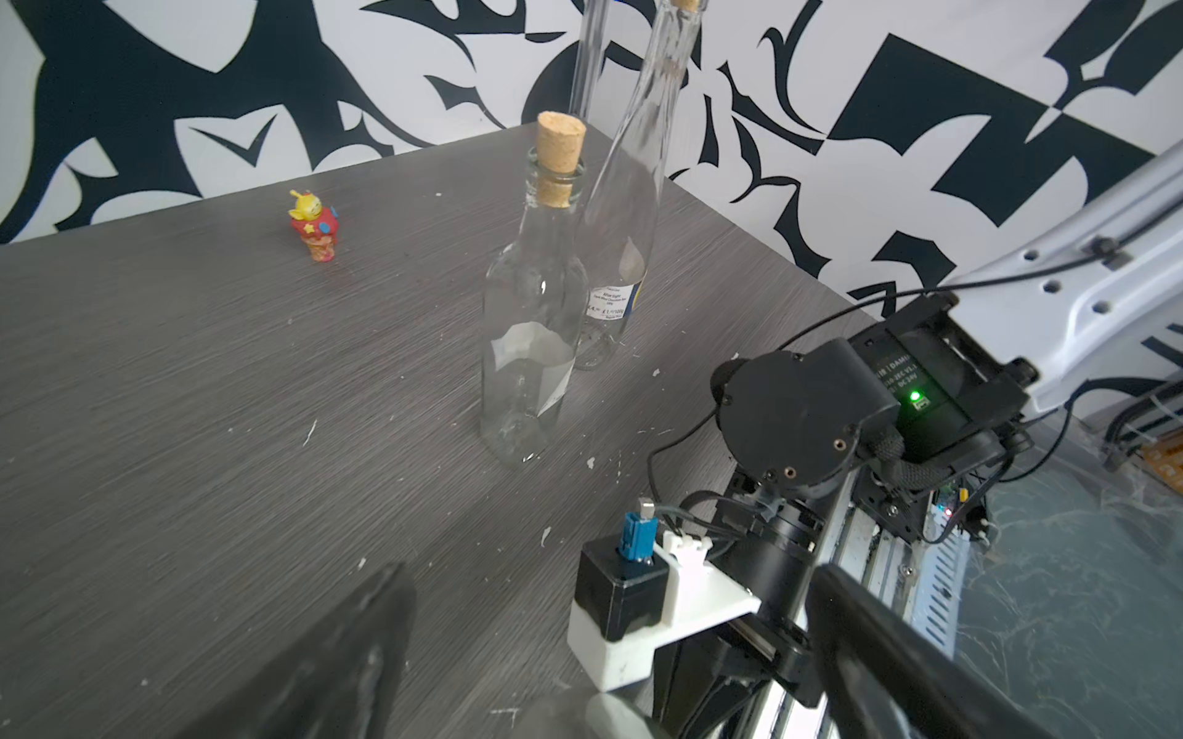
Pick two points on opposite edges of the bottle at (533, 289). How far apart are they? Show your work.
True size ≈ 6.1 cm
Edge pixels: (485, 282), (586, 297)
Size in pixels = √((586 - 485)² + (297 - 282)²) = 102 px
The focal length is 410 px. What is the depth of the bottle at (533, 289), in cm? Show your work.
Depth = focal length × true size / size in pixels = 410 × 6.1 / 102 = 24.5 cm
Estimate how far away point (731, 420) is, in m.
0.186
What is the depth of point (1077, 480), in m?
0.532
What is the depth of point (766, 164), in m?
0.719
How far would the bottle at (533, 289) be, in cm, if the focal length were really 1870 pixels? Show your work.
Depth = focal length × true size / size in pixels = 1870 × 6.1 / 102 = 111.8 cm
